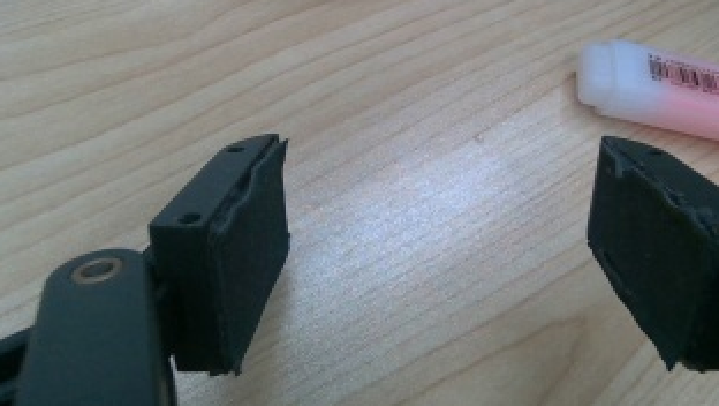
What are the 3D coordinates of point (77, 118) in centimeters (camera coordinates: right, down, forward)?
(-7.0, -2.1, 13.0)

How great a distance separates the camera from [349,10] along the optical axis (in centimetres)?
15.8

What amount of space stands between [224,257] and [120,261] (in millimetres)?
13

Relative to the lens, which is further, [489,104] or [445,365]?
[489,104]

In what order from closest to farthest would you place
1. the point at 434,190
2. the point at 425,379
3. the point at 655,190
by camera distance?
the point at 655,190 < the point at 425,379 < the point at 434,190

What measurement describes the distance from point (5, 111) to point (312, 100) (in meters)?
0.074

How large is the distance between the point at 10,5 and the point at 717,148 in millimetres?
211

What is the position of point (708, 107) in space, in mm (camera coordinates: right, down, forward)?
(101, -28, 134)

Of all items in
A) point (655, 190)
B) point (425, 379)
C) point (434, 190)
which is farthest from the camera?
point (434, 190)

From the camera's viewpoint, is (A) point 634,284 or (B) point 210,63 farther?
(B) point 210,63

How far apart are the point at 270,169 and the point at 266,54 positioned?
2.71 inches

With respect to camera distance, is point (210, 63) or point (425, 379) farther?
point (210, 63)

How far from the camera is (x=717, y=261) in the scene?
65 mm

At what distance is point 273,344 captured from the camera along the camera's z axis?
0.108 metres

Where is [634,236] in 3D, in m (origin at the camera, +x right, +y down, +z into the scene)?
(0.048, 0.006, 0.083)

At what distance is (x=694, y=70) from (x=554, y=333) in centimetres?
9.2

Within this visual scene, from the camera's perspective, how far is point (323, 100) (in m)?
0.140

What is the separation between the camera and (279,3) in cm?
15.6

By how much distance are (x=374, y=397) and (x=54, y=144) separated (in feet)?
0.314

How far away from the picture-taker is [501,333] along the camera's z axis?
0.113m

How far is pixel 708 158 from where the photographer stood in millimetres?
142

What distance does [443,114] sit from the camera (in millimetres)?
141

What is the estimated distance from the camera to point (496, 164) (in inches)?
5.29
